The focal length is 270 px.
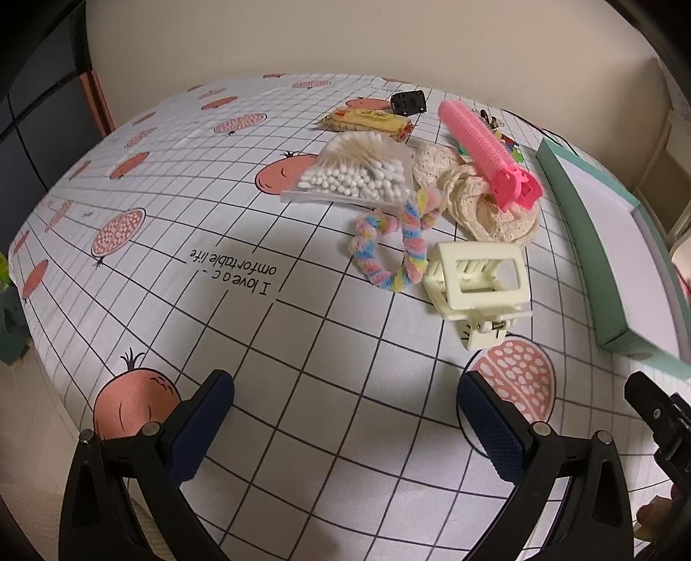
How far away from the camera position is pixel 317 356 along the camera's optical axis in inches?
4.65

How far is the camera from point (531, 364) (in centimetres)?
11.2

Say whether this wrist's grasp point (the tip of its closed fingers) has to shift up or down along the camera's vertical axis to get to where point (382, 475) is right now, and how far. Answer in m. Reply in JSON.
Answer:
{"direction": "down", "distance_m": 0.040}

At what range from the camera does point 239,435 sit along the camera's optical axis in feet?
0.31

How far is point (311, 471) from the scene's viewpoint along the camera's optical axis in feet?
0.29

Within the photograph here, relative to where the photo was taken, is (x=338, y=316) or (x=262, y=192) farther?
(x=262, y=192)

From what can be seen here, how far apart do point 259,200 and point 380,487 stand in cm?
19.2

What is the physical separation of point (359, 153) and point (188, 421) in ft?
0.60

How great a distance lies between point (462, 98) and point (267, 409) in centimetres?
57.0

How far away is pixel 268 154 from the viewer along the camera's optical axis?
0.739ft

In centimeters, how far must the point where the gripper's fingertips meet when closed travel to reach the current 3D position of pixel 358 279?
4.3

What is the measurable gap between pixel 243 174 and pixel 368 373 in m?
0.19

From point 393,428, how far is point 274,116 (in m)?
0.36

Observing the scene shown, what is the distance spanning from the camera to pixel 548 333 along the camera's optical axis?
0.12 metres

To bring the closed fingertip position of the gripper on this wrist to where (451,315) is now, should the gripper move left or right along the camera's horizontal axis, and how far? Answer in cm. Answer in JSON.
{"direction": "right", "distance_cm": 5.1}

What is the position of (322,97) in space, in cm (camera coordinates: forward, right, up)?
(33.2, -3.2, 29.9)

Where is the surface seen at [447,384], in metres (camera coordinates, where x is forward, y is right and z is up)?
(0.109, 0.047, -0.043)

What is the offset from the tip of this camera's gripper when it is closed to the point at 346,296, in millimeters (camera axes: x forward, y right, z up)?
(5, 2, 32)

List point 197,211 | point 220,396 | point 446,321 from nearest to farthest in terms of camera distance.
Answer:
1. point 220,396
2. point 446,321
3. point 197,211

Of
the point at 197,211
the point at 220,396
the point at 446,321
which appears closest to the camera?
the point at 220,396

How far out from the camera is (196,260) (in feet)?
0.49

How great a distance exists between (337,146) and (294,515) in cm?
22.4

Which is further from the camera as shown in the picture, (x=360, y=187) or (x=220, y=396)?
(x=360, y=187)

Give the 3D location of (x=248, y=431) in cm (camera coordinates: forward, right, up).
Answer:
(9.7, -4.0, -6.0)

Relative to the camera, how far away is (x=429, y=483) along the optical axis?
0.08 m

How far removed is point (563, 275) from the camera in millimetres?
146

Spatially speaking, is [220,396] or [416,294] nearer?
[220,396]
